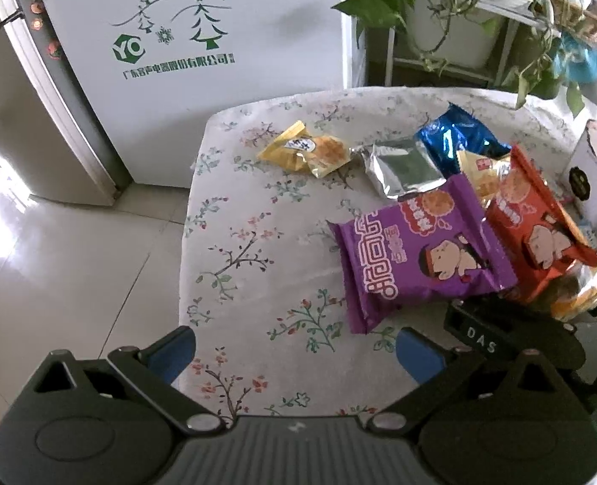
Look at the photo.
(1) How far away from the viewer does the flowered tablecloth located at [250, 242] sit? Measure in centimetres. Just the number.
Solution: 24.7
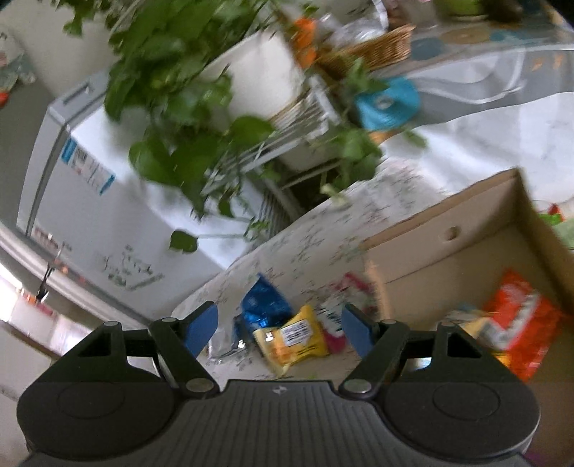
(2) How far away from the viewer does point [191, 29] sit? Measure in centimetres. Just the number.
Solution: 20.5
